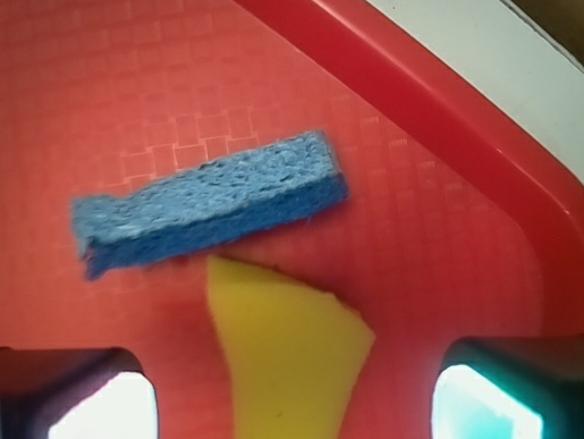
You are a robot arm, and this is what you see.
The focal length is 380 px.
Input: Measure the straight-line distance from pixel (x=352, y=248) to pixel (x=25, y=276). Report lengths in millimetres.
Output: approx 101 mm
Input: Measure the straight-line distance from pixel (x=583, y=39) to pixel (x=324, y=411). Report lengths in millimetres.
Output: approx 147 mm
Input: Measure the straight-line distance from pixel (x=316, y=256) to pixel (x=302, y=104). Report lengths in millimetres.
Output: approx 46 mm
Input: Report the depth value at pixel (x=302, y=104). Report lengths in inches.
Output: Its depth is about 4.5 in.
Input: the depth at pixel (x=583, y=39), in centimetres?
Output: It's roughly 12.2 cm from the lens.
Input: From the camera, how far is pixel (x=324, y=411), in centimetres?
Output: 9.2 cm or so.
